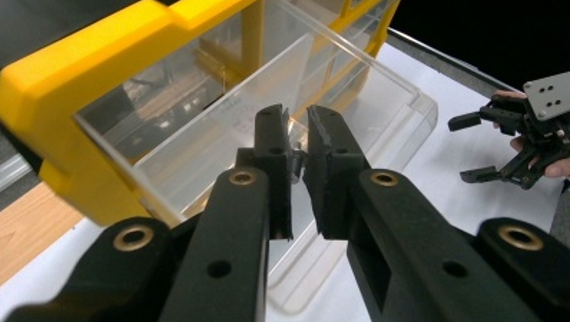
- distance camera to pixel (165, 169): 134 millimetres
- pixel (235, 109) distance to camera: 152 millimetres
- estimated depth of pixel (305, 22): 167 millimetres
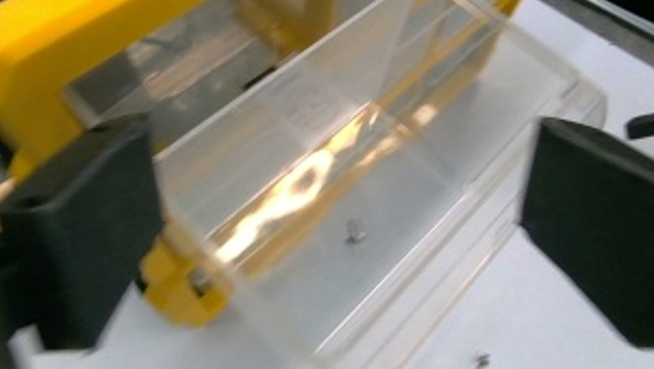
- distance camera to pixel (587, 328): 409 millimetres
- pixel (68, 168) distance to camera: 77 millimetres
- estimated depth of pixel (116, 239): 84 millimetres
